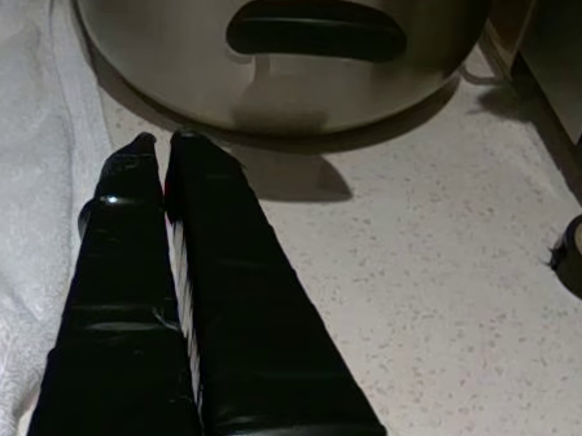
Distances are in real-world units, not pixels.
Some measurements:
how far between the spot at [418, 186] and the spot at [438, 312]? Around 80 millimetres.
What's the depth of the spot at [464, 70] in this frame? Depth: 531 millimetres.
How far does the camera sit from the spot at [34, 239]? 374 millimetres.
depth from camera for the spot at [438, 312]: Close to 400 millimetres.
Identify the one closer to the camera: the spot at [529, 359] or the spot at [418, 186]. Closer: the spot at [529, 359]
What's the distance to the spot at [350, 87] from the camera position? Close to 424 millimetres.
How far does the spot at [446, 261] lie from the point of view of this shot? Depth: 422 millimetres.
